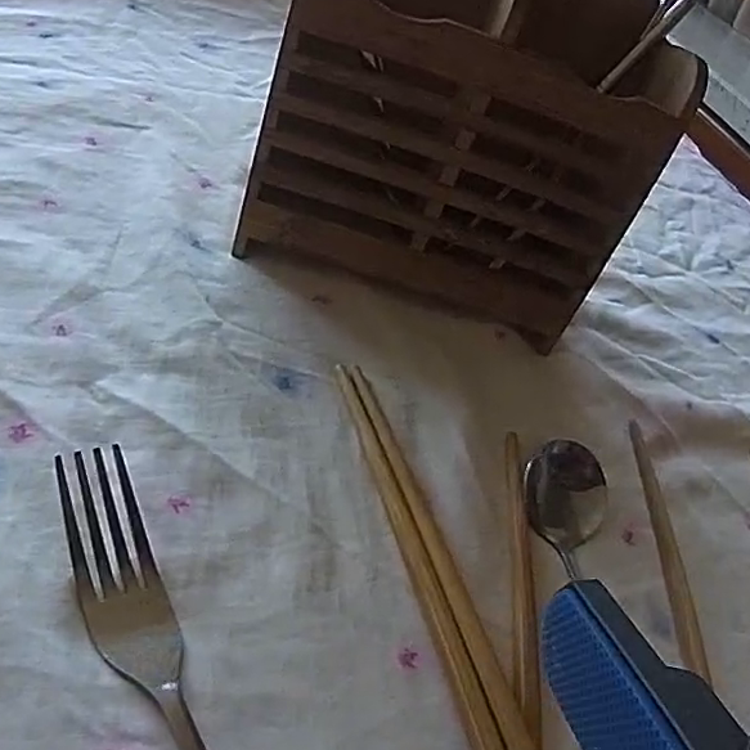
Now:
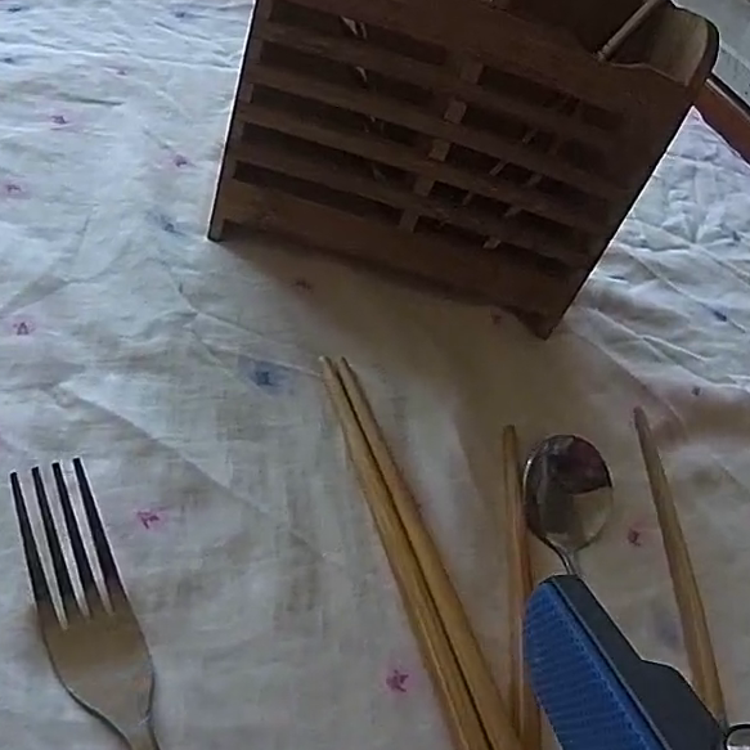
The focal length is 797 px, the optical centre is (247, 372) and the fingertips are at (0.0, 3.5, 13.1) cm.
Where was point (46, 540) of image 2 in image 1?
[86, 520]
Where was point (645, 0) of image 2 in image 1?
[641, 38]
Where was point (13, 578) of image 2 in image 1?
[53, 554]
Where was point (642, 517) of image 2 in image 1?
[636, 519]
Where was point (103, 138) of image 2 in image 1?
[133, 159]
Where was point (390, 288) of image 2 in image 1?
[402, 305]
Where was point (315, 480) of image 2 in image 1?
[332, 476]
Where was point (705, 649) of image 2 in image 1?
[696, 641]
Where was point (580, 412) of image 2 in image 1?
[578, 422]
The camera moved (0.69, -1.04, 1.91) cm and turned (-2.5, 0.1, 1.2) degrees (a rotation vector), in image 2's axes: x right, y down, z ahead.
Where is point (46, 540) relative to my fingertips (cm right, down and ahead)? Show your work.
Match in image 1: (86, 520)
Lens distortion: small
With the camera's turn undone = (86, 520) rotated by (2.5, -0.1, -1.2) degrees = (88, 488)
Disparity in y = 488 - 540 = -52 px
Pixels from centre = 488 - 372 = 116 px
Depth = (focal length * move down - pixels from centre * move ahead) / disparity = (797 * (-1.04) - 116 * 1.91) / (-52) = (-828.88 - 221.56) / (-52) = -1050.44 / (-52) = 20.2 cm
Right of the camera ≈ -5.3 cm
Down from the camera ≈ 4.4 cm
Offset = (right, down, depth) - fingertips = (-5.3, 4.4, 20.2) - (0.0, 3.5, 13.1) = (-5.3, 0.9, 7.1) cm
If I closed now, would that point be between the fingertips? no
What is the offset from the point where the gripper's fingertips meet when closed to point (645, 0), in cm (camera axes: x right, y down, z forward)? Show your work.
Match in image 1: (641, 38)
Lens distortion: too large to triangulate
Depth ≈ 24.5 cm
Right of the camera ≈ 14.7 cm
Down from the camera ≈ -13.8 cm
Offset = (right, down, depth) - fingertips = (14.7, -13.8, 24.5) - (0.0, 3.5, 13.1) = (14.7, -17.3, 11.4) cm
If I closed now, would that point be between the fingertips? no
